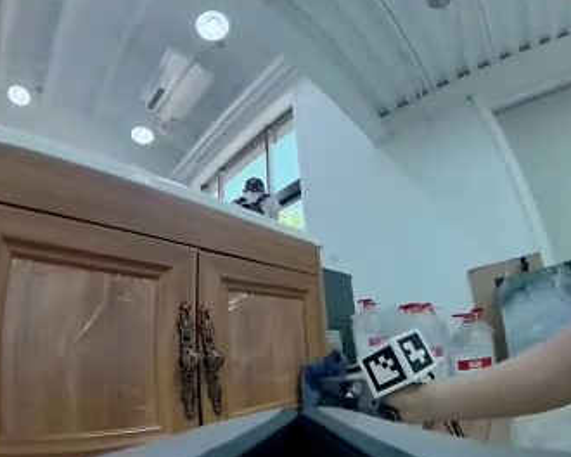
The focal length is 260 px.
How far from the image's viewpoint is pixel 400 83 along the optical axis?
8.283 feet

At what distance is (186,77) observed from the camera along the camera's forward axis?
15.826 feet

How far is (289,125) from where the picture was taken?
491.4 centimetres

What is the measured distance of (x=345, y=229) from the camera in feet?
9.950

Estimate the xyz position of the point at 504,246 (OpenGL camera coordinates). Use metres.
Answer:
(1.843, -0.075, -1.831)

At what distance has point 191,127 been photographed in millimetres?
6046

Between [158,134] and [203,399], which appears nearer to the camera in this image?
[203,399]

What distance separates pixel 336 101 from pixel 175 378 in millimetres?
2690

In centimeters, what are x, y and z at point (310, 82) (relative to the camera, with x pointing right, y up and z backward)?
(41.1, 250.1, -430.8)

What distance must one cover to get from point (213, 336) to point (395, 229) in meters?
2.584

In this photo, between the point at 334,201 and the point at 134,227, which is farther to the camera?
the point at 334,201

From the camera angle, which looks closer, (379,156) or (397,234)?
(397,234)

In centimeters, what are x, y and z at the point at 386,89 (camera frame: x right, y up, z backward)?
(104.2, 150.2, -259.7)

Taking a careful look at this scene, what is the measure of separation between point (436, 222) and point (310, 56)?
72.51 inches

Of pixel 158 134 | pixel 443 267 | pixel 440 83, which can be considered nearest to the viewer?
pixel 443 267

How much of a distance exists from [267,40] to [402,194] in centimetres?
189.3

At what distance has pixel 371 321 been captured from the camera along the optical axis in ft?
5.463

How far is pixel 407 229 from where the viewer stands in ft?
8.225

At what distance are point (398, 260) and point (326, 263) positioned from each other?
35.15 inches

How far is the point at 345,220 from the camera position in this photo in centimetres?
306.8

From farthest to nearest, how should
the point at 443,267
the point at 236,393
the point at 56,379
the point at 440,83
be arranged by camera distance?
1. the point at 440,83
2. the point at 443,267
3. the point at 236,393
4. the point at 56,379

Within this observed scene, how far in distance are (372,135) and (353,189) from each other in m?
0.650

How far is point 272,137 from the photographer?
204.21 inches
